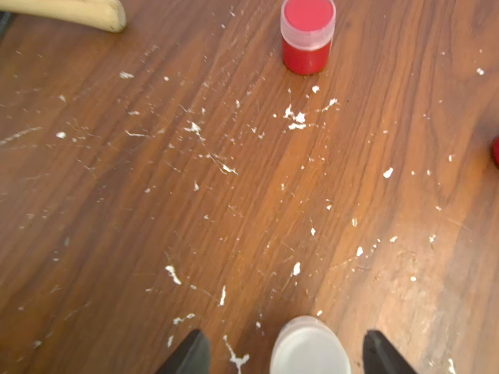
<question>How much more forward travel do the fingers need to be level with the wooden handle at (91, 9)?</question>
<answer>15.7 cm.</answer>
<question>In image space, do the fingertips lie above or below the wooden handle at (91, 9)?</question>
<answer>Below.</answer>
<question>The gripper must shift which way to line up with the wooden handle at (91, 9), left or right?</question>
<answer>Left.</answer>
